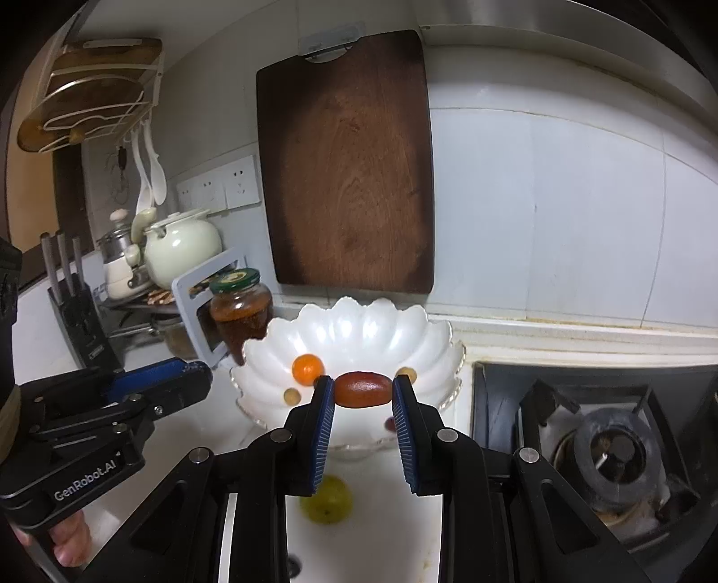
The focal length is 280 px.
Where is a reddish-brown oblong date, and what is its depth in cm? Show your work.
Pixel: (363, 389)
Edges: (363, 371), (363, 408)
Span in the image = 408 - 371 = 37 px
True span ≈ 1.7 cm
Depth = focal length * true span / span in the image = 280 * 1.7 / 37 = 12.9 cm
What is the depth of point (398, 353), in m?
0.406
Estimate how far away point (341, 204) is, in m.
0.373
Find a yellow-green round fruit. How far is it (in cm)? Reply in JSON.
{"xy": [326, 499], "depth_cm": 18.6}
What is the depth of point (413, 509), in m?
0.203
